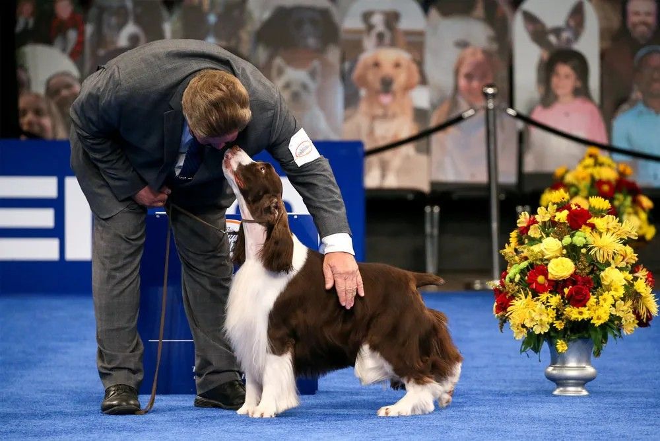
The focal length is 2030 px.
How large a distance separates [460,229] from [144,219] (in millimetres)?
13091

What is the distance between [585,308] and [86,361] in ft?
11.2

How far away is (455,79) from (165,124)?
46.0 ft

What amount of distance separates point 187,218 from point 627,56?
44.5 feet

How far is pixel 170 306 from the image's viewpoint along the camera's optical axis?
8.85 meters

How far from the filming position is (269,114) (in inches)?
287

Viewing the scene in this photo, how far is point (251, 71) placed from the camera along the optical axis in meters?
7.44

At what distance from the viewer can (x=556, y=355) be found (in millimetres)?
8609

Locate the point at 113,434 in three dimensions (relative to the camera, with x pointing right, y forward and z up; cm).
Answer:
(-73, 679, -72)

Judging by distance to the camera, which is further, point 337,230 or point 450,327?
point 450,327

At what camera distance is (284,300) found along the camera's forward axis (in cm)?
734

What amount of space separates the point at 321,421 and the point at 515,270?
1712 mm

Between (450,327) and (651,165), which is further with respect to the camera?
(651,165)

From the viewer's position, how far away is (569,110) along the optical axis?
21.1m

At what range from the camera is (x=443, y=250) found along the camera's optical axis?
2111 centimetres

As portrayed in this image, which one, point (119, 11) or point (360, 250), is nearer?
point (360, 250)

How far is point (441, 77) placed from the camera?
21.0 meters

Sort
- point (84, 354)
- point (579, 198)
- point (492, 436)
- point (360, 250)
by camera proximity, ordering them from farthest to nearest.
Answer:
point (579, 198)
point (360, 250)
point (84, 354)
point (492, 436)

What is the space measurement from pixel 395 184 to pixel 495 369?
11.0 metres

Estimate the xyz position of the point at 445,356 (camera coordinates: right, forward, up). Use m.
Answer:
(0.43, 7.59, -0.51)

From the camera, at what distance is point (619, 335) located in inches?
342

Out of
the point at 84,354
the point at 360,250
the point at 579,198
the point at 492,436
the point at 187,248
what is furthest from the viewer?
the point at 579,198

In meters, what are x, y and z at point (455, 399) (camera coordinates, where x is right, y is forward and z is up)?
(0.51, 8.30, -0.73)
